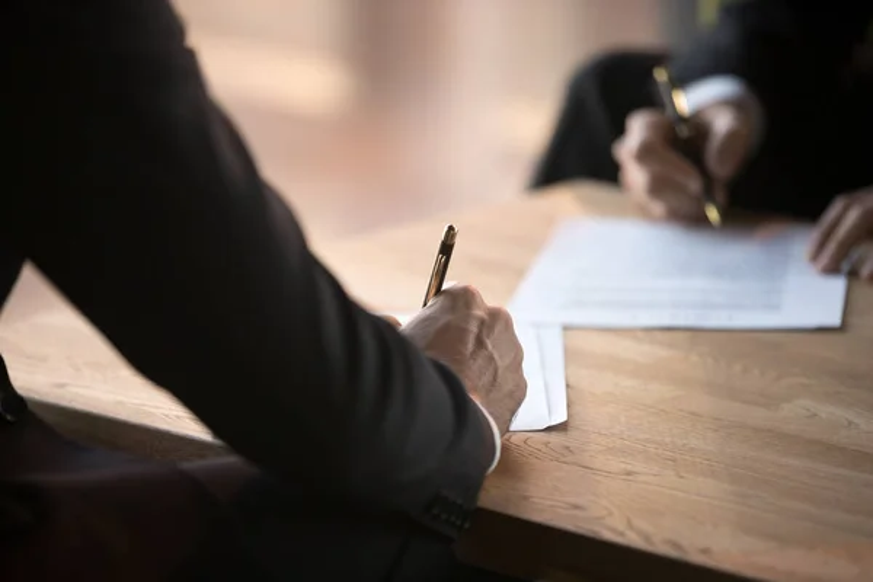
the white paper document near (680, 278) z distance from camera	1.275 m
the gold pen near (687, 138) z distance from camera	1.443 m
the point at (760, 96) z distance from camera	1.536 m
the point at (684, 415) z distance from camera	1.074 m
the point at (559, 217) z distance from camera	1.423 m
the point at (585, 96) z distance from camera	1.680 m
